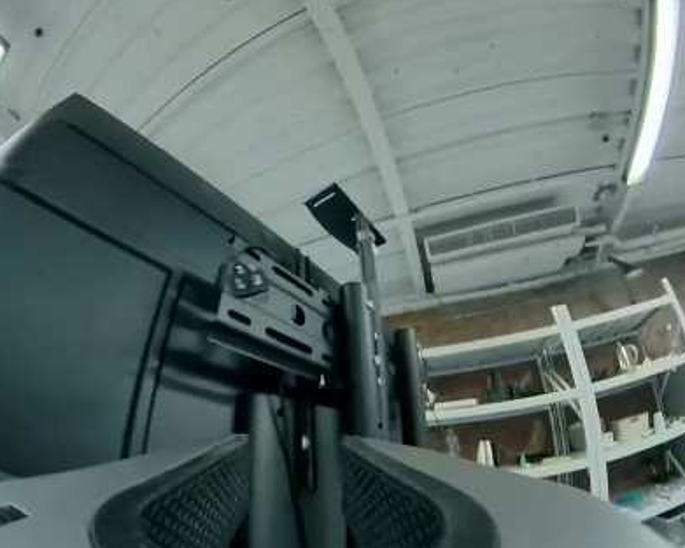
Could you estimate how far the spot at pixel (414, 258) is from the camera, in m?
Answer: ~2.27 m
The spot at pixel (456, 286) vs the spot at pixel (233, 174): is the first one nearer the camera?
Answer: no
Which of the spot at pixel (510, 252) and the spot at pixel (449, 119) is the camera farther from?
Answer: the spot at pixel (510, 252)
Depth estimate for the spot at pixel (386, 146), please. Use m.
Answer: ~1.50 m
